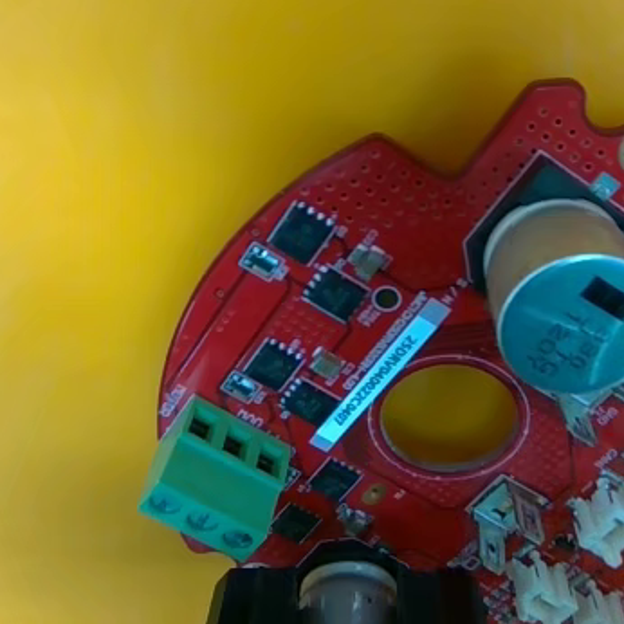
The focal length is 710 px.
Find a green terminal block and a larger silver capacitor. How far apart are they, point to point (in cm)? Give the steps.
Green terminal block: pixel (215, 473), depth ≈ 8.7 cm
Larger silver capacitor: pixel (567, 303), depth ≈ 6.5 cm
Offset in the image plane ≈ 4.3 cm
Depth offset = 8.7 − 6.5 = 2.2 cm
Straight-line distance = √(offset in the image plane² + depth offset²) = √(4.3² + 2.2²) = 4.8 cm
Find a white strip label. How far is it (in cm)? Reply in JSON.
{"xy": [381, 374], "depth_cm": 9.3}
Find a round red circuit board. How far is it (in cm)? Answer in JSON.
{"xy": [343, 303], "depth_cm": 8.7}
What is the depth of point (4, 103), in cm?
7.7
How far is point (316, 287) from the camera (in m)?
0.086
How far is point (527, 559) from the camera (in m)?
0.105
